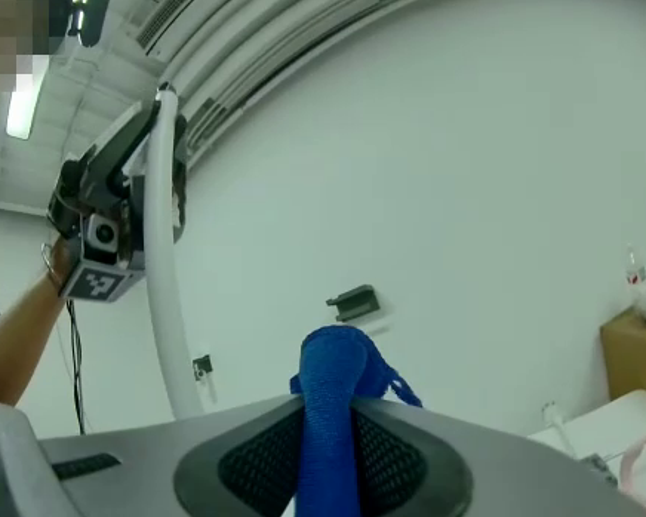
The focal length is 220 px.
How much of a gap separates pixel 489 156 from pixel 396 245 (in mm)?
525

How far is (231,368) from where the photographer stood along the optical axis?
1196 millimetres

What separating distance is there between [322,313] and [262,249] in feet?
1.616

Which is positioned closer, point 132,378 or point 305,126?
point 305,126

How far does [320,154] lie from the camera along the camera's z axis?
1.112 meters

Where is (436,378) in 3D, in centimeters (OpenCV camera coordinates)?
(41.8, 43.4, 69.2)

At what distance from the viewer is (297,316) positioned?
3.364ft

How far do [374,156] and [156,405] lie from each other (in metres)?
2.749

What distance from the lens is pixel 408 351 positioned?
76.2cm

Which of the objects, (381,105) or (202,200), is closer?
(381,105)

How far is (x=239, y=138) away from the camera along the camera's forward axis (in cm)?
149.3

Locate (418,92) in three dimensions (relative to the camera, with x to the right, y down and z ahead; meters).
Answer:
(0.443, -0.806, 0.910)

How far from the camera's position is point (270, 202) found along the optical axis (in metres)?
1.230

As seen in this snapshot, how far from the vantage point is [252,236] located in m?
1.257

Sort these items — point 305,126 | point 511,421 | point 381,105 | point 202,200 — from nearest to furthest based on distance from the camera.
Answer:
1. point 511,421
2. point 381,105
3. point 305,126
4. point 202,200

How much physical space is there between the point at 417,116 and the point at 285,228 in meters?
0.827

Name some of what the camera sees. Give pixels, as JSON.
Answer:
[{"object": "handle", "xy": [165, 286]}]

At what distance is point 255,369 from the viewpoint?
1.103 metres
